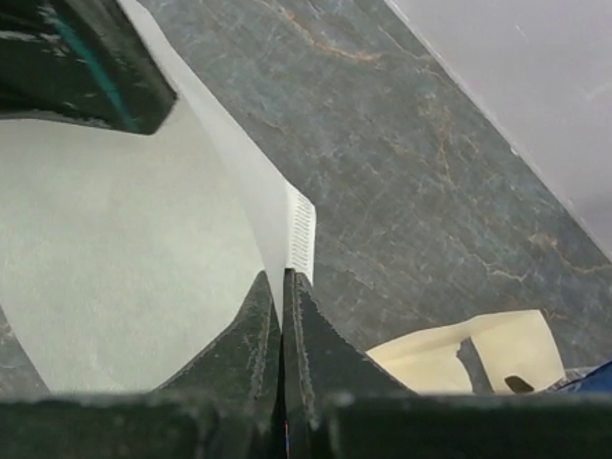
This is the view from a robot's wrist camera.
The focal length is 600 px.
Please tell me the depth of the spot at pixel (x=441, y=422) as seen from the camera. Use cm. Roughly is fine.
Estimated at 3 cm.
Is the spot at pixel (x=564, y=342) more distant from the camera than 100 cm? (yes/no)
no
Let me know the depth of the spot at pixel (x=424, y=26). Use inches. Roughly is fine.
The camera is 26 in from the spot at pixel (x=424, y=26).
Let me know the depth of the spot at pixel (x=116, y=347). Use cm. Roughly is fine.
That's 14 cm.
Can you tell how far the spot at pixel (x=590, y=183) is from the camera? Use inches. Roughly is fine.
I'd say 25 in.
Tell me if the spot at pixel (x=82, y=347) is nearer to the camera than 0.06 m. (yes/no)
no
